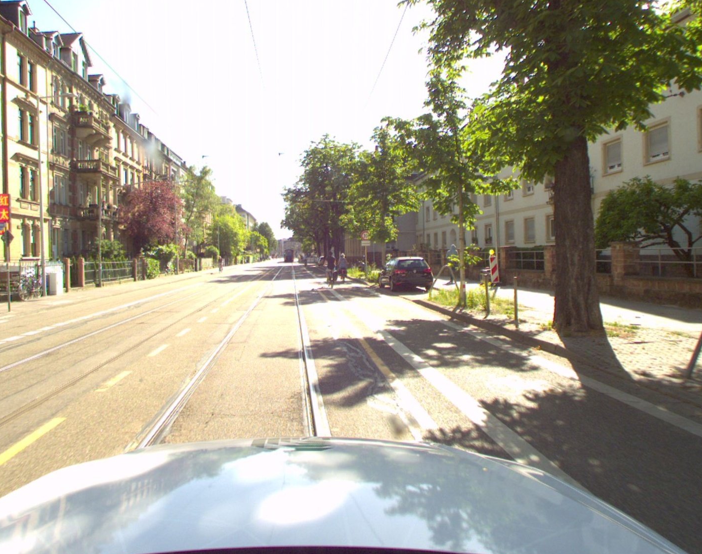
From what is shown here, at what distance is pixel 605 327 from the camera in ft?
28.3

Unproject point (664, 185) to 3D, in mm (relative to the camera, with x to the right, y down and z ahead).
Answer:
(10399, -3117, 17921)

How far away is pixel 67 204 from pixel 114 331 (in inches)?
1182

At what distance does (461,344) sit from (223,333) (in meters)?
4.31

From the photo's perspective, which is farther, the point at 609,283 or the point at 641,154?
the point at 641,154

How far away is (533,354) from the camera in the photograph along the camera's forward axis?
760 centimetres

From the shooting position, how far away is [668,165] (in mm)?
21072

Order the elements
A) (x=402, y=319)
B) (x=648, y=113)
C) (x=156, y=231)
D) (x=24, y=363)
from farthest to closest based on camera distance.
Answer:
(x=156, y=231) → (x=402, y=319) → (x=648, y=113) → (x=24, y=363)

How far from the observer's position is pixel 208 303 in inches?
603

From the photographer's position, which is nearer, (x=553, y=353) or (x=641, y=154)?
(x=553, y=353)

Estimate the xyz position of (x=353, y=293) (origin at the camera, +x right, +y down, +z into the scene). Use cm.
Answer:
(-6, 63, 1926)

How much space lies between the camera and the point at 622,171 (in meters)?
23.7

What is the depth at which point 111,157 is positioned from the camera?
139ft

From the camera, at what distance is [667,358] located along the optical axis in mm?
7153

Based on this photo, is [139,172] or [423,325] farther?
[139,172]

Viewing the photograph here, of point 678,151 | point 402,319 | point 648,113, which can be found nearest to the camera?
point 648,113

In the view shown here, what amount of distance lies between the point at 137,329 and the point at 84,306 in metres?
6.50

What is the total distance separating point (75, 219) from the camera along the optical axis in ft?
113

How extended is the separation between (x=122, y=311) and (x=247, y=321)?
4369 millimetres

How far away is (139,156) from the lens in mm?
50768

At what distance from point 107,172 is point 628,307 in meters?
36.2

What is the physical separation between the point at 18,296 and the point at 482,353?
18141mm

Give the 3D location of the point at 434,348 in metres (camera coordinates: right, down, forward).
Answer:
(1.21, 1.09, 7.82)
